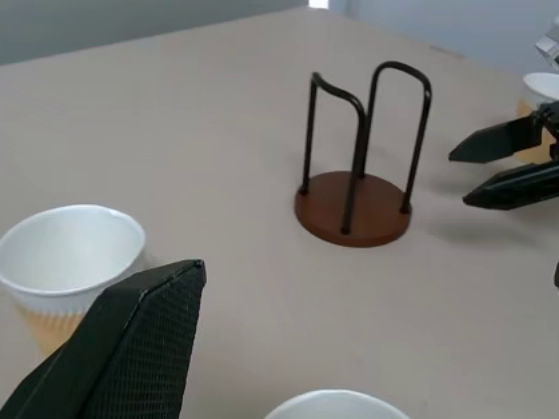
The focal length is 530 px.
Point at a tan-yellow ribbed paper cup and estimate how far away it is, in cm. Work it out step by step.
Pixel: (54, 260)
Edge pixels: (17, 304), (116, 211)
Apparent size = √((116 − 17)² + (304 − 211)²) = 136 px
Physical size ≈ 7.0 cm
Distance from the camera = focal length × physical size ÷ apparent size = 530 × 7.0 ÷ 136 = 27.3 cm
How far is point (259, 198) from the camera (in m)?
0.452
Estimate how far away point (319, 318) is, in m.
0.350
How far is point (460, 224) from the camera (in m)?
0.441
